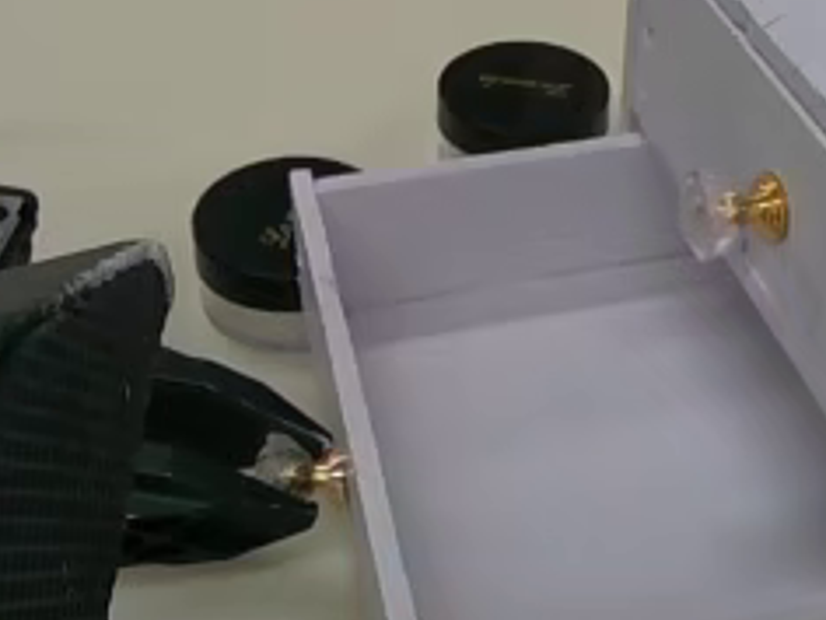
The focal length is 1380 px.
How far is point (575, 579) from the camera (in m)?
0.297
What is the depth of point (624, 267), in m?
0.349
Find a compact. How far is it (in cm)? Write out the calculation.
Pixel: (246, 236)
Endpoints: (235, 337), (282, 157)
Apparent span = sqrt((282 - 235)^2 + (337 - 157)^2) = 186 px
Real span: about 5.0 cm
Distance from the camera = focal length * real span / apparent span = 1380 * 5.0 / 186 = 37.1 cm
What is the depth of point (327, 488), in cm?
31.5
